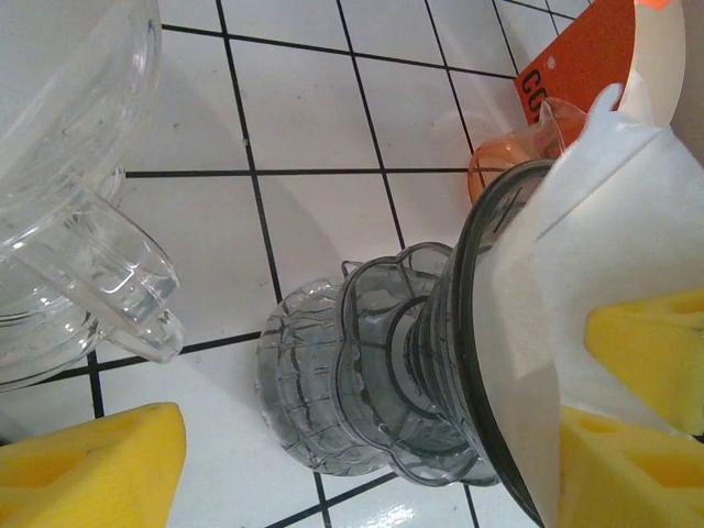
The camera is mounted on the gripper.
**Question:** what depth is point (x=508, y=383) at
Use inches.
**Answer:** approximately 3.2 in

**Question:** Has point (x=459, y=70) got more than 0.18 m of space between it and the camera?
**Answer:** yes

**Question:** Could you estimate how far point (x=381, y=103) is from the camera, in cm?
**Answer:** approximately 34.0 cm

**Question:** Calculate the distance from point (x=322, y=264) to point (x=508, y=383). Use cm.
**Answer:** approximately 20.6 cm

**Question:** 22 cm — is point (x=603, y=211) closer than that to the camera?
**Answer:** yes

